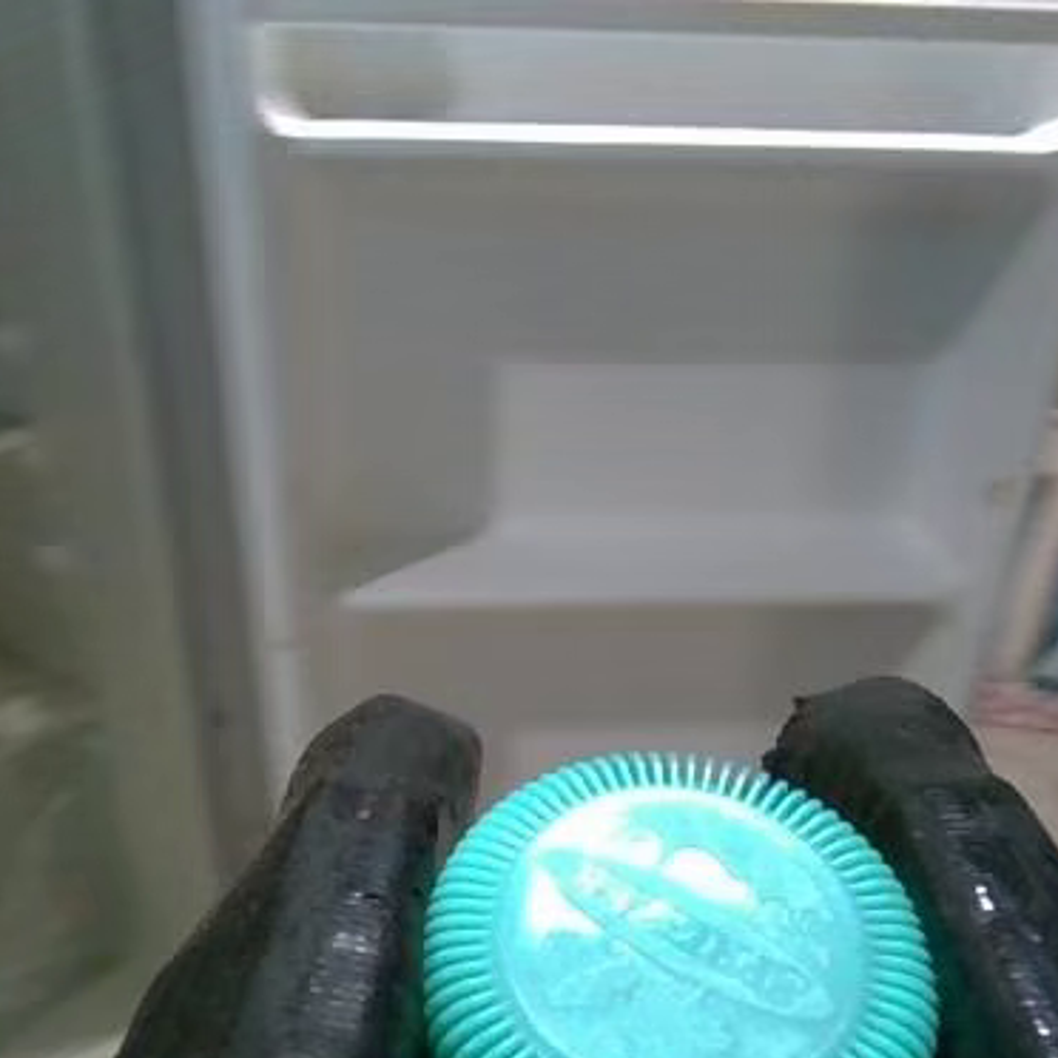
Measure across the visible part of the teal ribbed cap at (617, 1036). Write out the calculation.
Real size ~ 3.0 cm
Opposite edges: (430, 1036), (934, 1036)
Size in pixels = 934 - 430 = 504 px
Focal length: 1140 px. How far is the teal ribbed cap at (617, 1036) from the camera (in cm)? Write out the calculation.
Distance = focal length * real size / size in pixels = 1140 * 3.0 / 504 = 6.8 cm
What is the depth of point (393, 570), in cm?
56.3
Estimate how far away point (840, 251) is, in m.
0.531
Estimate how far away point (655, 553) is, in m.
0.580
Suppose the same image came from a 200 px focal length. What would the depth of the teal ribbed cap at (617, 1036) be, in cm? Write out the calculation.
Distance = focal length * real size / size in pixels = 200 * 3.0 / 504 = 1.2 cm
